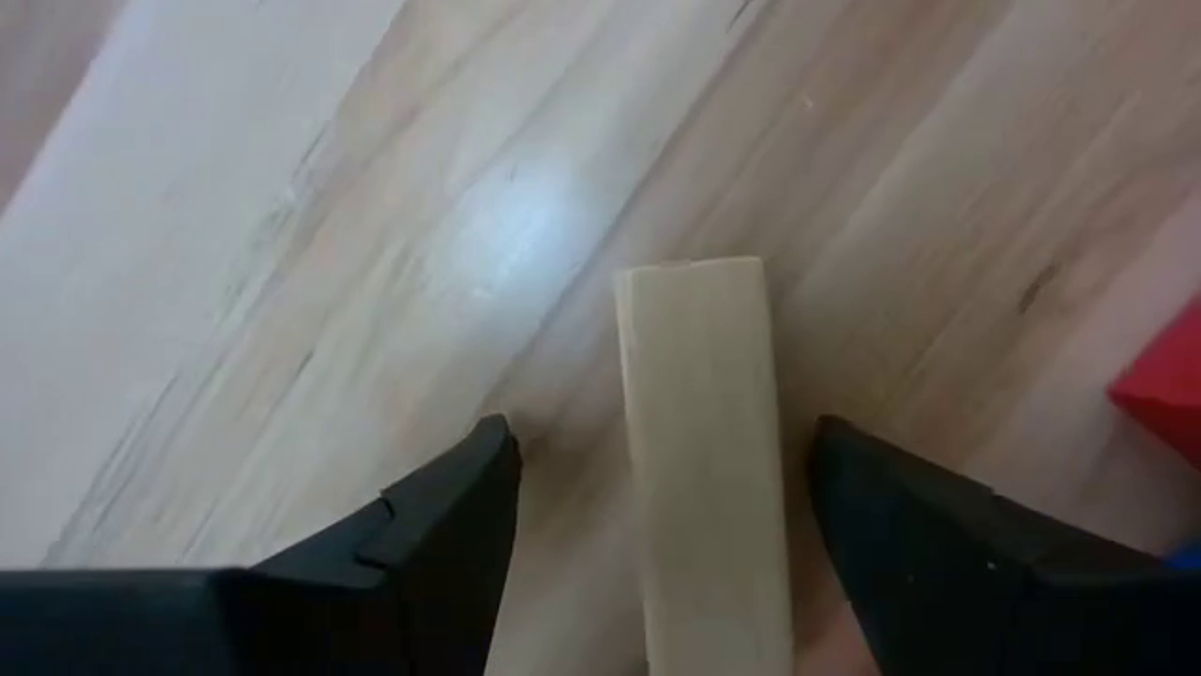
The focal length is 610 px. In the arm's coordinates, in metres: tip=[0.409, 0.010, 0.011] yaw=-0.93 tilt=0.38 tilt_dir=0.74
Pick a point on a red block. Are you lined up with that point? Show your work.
Red block: at (1156, 387)
Spot straight below the gripper: (662, 448)
Gap right in the picture: about 0.078 m
Gap up in the picture: about 0.011 m
Picture right, in the arm's axes = (cos(yaw), sin(yaw)) = (cos(-0.93), sin(-0.93)) = (0.598, -0.802)
Picture up, in the arm's axes = (-sin(yaw), cos(yaw)) = (0.802, 0.598)
Move = gap right * picture right + gap up * picture up = 0.078 * (0.598, -0.802) + 0.011 * (0.802, 0.598) = (0.055, -0.056) m
Goal = tip + move = (0.409, 0.010) + (0.055, -0.056) = (0.464, -0.046) m
Length of the move = sqrt(0.055^2 + (-0.056)^2) = 0.078 m
Lined up (within 0.02 m)? 0.078 >= 0.02, so no
